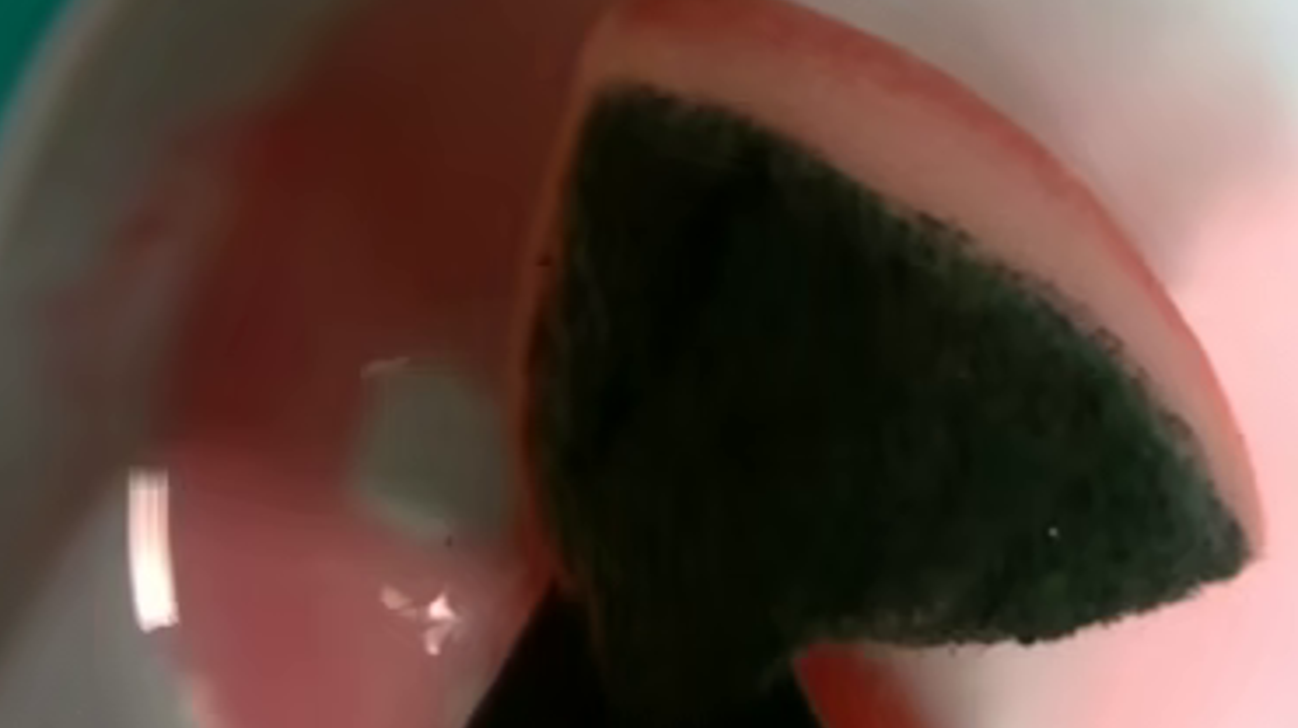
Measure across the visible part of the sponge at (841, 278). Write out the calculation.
Physical size ≈ 4.8 cm
Edge pixels: (776, 0), (927, 640)
Apparent size = sqrt((927 - 776)^2 + (640 - 0)^2) = 658 px
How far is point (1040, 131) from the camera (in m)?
0.09
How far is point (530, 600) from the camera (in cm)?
9.6
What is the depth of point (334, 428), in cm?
9.6
